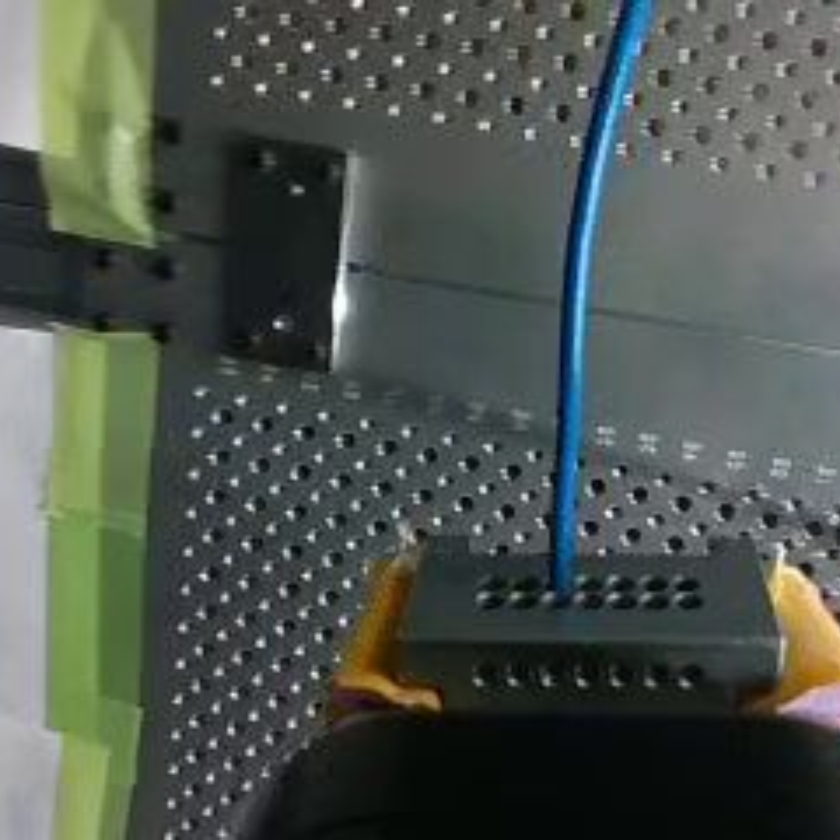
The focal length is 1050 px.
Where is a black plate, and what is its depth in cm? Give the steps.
Location: (288, 253)
Opposite edges: (274, 363), (287, 140)
Apparent size = sqrt((287 - 274)**2 + (363 - 140)**2) = 223 px
Actual size ~ 9.9 cm
Distance = focal length * actual size / apparent size = 1050 * 9.9 / 223 = 46.6 cm
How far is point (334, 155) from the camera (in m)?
0.46
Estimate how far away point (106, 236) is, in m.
0.48
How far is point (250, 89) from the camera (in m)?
0.46
